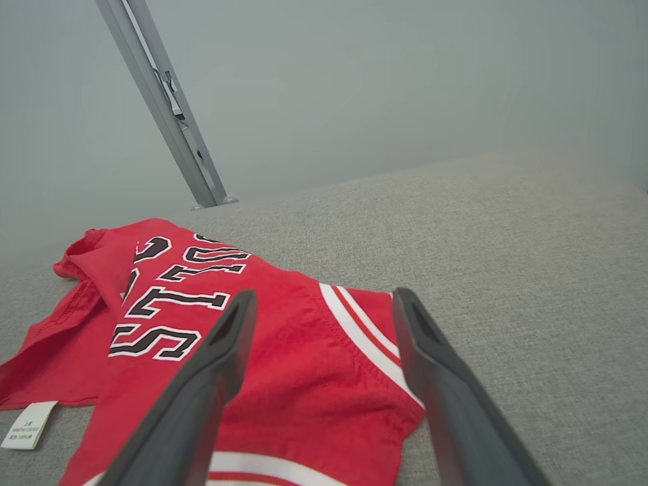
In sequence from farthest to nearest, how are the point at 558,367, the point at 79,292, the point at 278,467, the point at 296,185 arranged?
the point at 296,185 → the point at 79,292 → the point at 558,367 → the point at 278,467

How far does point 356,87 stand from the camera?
0.61 meters

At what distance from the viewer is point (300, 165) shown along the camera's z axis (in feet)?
2.31

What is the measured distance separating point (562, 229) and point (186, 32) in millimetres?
626

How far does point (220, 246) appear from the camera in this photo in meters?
0.27

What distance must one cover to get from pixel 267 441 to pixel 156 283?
0.445 feet

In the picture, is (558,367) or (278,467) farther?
(558,367)

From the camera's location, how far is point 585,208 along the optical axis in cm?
28.1

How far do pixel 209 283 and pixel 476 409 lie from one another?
190 mm

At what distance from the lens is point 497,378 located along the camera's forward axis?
17.8 centimetres

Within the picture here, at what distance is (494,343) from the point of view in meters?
0.20

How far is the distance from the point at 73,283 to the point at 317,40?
0.52 metres

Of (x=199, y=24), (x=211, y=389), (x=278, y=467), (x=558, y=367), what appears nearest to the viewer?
(x=211, y=389)

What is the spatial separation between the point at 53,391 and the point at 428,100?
670 mm

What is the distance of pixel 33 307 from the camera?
0.31m

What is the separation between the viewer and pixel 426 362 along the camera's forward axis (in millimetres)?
79

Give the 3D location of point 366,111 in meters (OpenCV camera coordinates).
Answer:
(0.082, -0.252, 0.638)

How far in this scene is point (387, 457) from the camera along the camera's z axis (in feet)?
0.49

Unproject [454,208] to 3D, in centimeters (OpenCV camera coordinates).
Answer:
(12.4, -3.3, 31.9)

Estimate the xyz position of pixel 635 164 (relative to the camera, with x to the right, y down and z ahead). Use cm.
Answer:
(66.7, -16.9, 69.9)

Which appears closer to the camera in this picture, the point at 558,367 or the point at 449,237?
the point at 558,367

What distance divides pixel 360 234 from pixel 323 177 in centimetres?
43.6

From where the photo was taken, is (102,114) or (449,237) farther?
(102,114)
